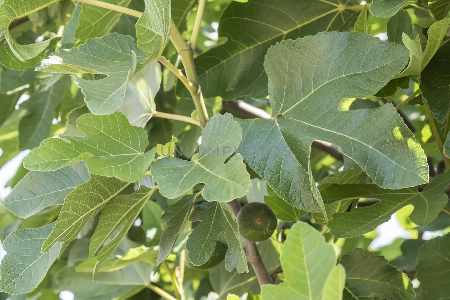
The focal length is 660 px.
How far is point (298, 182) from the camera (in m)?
0.65
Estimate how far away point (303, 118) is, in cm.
67.9
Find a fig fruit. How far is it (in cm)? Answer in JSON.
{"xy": [256, 221], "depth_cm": 71.0}
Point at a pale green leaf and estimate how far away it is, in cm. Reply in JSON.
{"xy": [326, 117], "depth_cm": 66.8}
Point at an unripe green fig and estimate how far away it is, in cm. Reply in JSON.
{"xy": [213, 257], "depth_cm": 78.7}
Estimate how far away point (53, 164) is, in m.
0.63
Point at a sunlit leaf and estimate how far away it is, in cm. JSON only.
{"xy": [98, 148], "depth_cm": 66.2}
